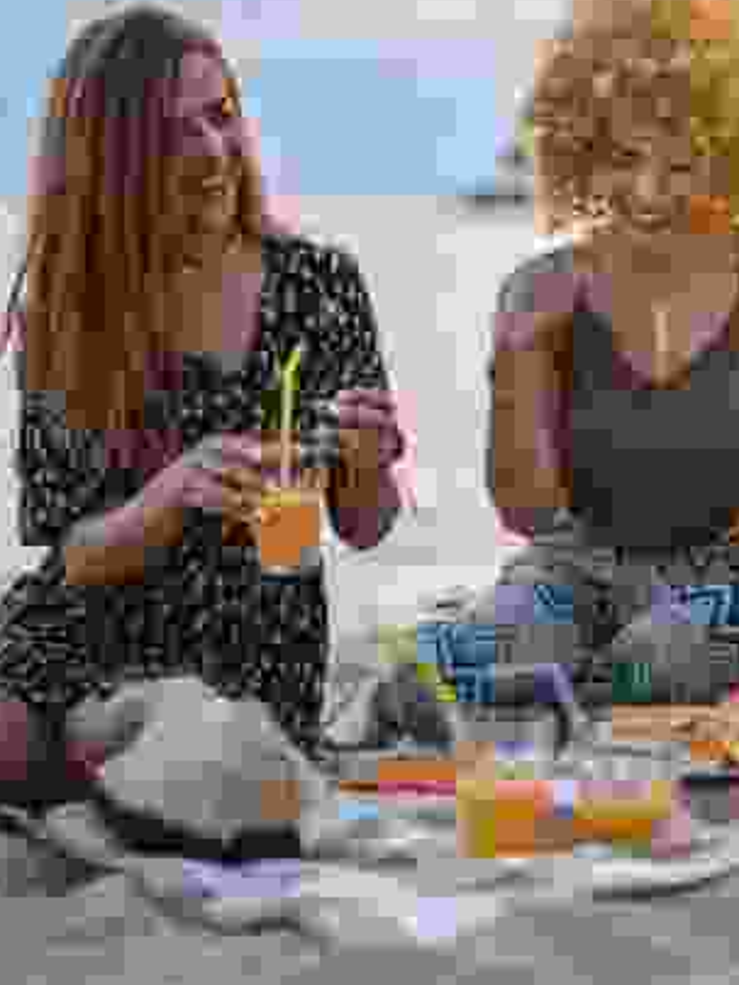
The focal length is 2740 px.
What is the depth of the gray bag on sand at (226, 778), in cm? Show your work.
Edge pixels: (92, 787), (329, 787)
Physical size ≈ 27.9 cm
Apparent size = 329 - 92 = 237 px
Depth = focal length × physical size / apparent size = 2740 × 27.9 / 237 = 322.6 cm
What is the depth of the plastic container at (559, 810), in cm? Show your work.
Edge pixels: (456, 817), (687, 817)
Physical size ≈ 26.9 cm
Apparent size = 687 - 456 = 231 px
Depth = focal length × physical size / apparent size = 2740 × 26.9 / 231 = 319.1 cm
